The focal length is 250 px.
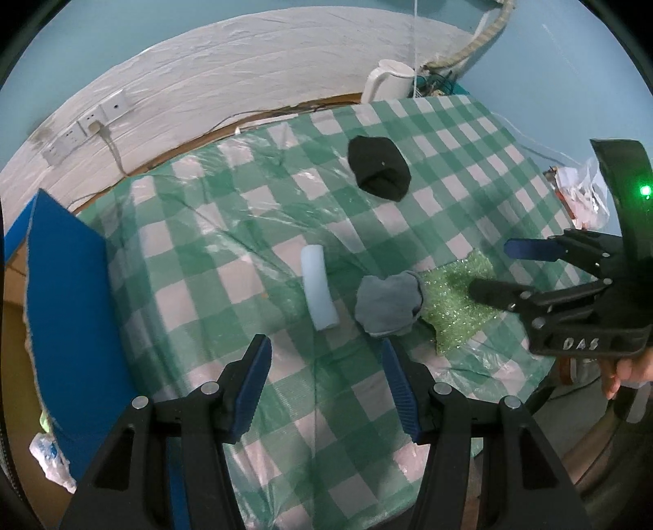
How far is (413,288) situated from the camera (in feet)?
0.574

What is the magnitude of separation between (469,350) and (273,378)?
7.02 inches

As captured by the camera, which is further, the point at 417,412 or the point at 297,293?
the point at 297,293

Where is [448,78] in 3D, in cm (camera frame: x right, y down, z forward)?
(55.3, -88.0, 75.8)

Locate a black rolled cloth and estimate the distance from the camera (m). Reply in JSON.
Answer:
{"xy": [378, 167], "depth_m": 0.213}

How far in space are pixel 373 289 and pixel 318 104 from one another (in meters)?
0.876

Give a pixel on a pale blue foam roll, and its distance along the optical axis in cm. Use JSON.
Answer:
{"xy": [318, 292], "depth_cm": 20.0}

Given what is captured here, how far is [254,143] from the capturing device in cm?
23.6

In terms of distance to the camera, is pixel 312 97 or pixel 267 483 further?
pixel 312 97

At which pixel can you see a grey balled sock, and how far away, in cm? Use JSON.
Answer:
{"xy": [388, 306], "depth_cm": 17.6}

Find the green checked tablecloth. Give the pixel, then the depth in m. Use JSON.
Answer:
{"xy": [261, 228], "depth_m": 0.220}

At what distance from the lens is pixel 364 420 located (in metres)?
0.176

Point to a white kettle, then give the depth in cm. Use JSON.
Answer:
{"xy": [388, 80], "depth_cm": 57.0}

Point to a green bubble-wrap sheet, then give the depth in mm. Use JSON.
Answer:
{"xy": [457, 302], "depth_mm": 214}

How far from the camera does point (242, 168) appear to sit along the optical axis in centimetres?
23.2

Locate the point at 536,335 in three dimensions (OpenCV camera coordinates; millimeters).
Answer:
(105, 30, 88)

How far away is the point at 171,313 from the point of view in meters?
0.170

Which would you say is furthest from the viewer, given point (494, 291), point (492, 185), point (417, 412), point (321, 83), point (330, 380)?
point (321, 83)

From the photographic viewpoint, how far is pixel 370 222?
24.2cm

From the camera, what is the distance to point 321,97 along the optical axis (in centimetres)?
75.0

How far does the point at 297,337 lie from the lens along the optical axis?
0.194m

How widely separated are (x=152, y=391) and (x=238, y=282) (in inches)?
4.92

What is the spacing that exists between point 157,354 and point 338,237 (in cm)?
19.1
